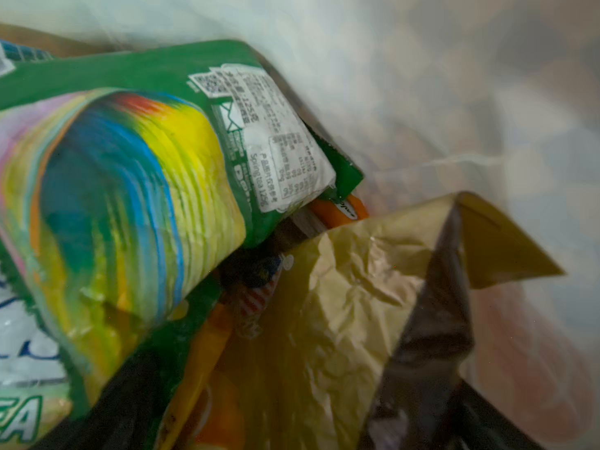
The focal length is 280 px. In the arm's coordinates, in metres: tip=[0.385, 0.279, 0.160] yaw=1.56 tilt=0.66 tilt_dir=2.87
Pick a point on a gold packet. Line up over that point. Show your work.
Gold packet: at (344, 310)
Spot straight below the gripper: (282, 363)
Offset right in the image ~ 0.011 m
Offset up in the image ~ 0.021 m
Image right, in the arm's axes = (cos(yaw), sin(yaw)) = (cos(1.56), sin(1.56)) = (0.011, 1.000)
Image up, in the arm's axes = (-sin(yaw), cos(yaw)) = (-1.000, 0.011)
Move = offset right * image right + offset up * image up = 0.011 * (0.011, 1.000) + 0.021 * (-1.000, 0.011) = (-0.021, 0.011) m
Goal = tip + move = (0.385, 0.279) + (-0.021, 0.011) = (0.364, 0.290) m
Distance to move = sqrt((-0.021)**2 + 0.011**2) = 0.024 m
Lined up already (within 0.02 m)? 0.024 >= 0.02, so no
